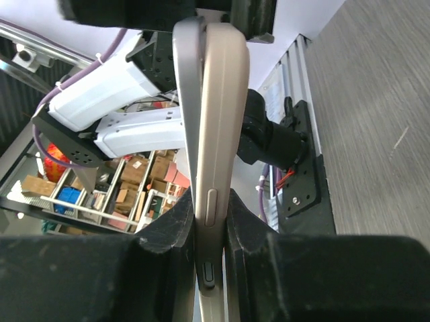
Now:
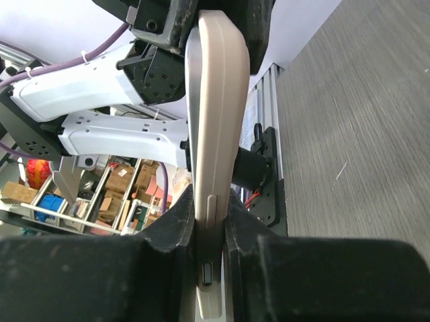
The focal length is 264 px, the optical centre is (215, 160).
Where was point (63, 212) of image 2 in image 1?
[81, 205]
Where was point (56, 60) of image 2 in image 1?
[68, 42]
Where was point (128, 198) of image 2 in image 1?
[143, 190]
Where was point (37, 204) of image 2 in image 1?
[56, 197]
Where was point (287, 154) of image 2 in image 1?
[325, 127]
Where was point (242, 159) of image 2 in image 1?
[274, 135]
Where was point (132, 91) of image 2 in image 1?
moved
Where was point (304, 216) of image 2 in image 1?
[352, 192]
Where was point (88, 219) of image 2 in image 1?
[105, 211]
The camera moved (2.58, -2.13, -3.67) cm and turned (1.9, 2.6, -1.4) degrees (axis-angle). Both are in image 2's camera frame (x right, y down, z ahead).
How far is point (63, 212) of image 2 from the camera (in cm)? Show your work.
Match in image 1: (81, 205)
Lens distortion: small
Corrected for the turn = (81, 205) rotated by (-1.9, -2.6, 1.4) degrees = (63, 212)
Shift in x = 63 − 63 = 0 px, too small to triangulate
Estimated depth ≈ 339.5 cm
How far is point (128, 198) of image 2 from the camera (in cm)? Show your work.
Match in image 1: (143, 190)
Lens distortion: small
Corrected for the turn = (143, 190) rotated by (-1.9, -2.6, 1.4) degrees = (129, 197)
Shift in x = 129 − 128 = 1 px, too small to triangulate
Estimated depth ≈ 376.3 cm
